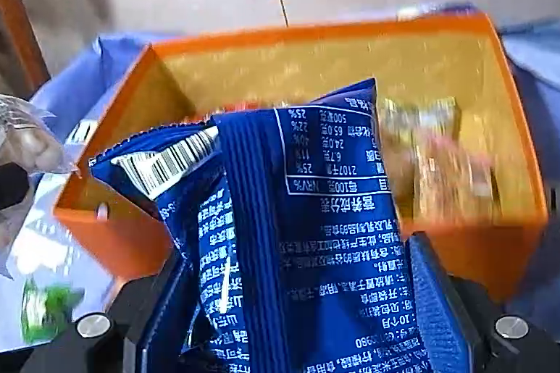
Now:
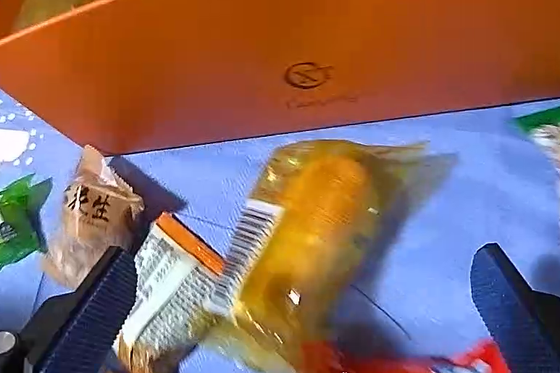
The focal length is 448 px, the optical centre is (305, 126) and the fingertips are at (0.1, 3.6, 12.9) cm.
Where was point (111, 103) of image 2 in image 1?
[144, 261]
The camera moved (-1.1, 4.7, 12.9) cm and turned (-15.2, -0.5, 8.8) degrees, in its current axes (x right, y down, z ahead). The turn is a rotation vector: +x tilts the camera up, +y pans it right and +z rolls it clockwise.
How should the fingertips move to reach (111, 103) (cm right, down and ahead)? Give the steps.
In image 1: (144, 261)
Lens distortion: noticeable, but triangulation still works here
With the camera's turn undone = (144, 261) rotated by (15.2, 0.5, -8.8) degrees = (169, 160)
Shift in x = 169 - 111 = 58 px
Pixels from centre = 169 - 305 = -136 px
Depth = (focal length × move right - pixels from centre × move ahead) / shift = (448 × (-1.1) - (-136) × 12.9) / 58 = (-492.8 - (-1754.4)) / 58 = 1261.6 / 58 = 21.8 cm
Right of the camera ≈ -10.1 cm
Down from the camera ≈ -1.2 cm
From the fingertips = (right, down, depth) - fingertips = (-10.1, -1.2, 21.8) - (0.1, 3.6, 12.9) = (-10.2, -4.8, 8.9) cm
Between the fingers? no
